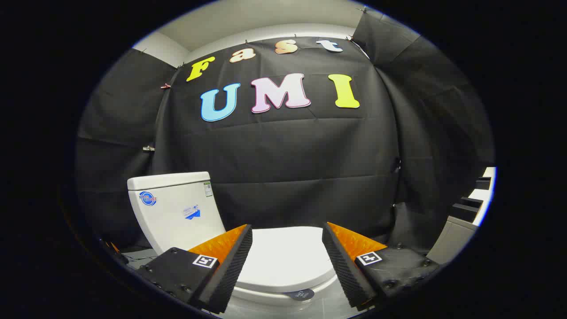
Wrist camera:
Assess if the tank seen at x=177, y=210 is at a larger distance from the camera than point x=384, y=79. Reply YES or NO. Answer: NO
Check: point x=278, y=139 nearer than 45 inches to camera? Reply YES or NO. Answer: YES
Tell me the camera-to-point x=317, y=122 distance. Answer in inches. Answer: approximately 30.9 inches
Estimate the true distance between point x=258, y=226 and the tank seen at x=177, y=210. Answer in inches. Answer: approximately 24.2 inches
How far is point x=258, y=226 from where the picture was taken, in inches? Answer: approximately 33.4 inches
